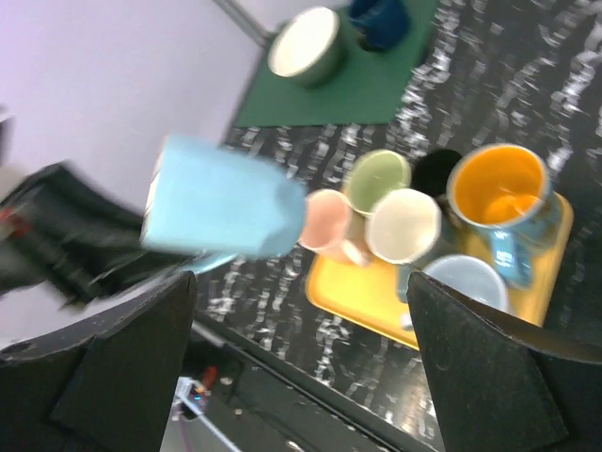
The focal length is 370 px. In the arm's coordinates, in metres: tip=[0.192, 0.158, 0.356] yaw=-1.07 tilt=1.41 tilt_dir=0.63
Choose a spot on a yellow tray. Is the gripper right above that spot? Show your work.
Yellow tray: at (358, 294)
Where the gripper would land: (505, 368)
Offset right in the image ≈ -0.163 m
Offset up in the image ≈ 0.114 m
Image right, in the arm's axes = (cos(yaw), sin(yaw)) = (cos(-1.07), sin(-1.07)) = (0.480, -0.877)
Image up, in the arm's axes = (-sin(yaw), cos(yaw)) = (0.877, 0.480)
Move = offset right × image right + offset up × image up = -0.163 × (0.480, -0.877) + 0.114 × (0.877, 0.480) = (0.022, 0.198) m
New position = tip + move = (0.192, 0.158) + (0.022, 0.198) = (0.214, 0.356) m
Distance to move = √(0.022² + 0.198²) = 0.199 m
Lined up (within 0.02 m)? 0.199 ≥ 0.02, so no
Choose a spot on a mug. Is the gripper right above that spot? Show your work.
Mug: at (500, 193)
Where the gripper would land: (505, 368)
Offset right in the image ≈ 0.048 m
Offset up in the image ≈ 0.183 m
Image right, in the arm's axes = (cos(yaw), sin(yaw)) = (cos(-1.07), sin(-1.07)) = (0.480, -0.877)
Image up, in the arm's axes = (-sin(yaw), cos(yaw)) = (0.877, 0.480)
Move = offset right × image right + offset up × image up = 0.048 × (0.480, -0.877) + 0.183 × (0.877, 0.480) = (0.184, 0.046) m
New position = tip + move = (0.192, 0.158) + (0.184, 0.046) = (0.376, 0.204) m
Distance to move = √(0.184² + 0.046²) = 0.190 m
Lined up (within 0.02 m)? 0.190 ≥ 0.02, so no
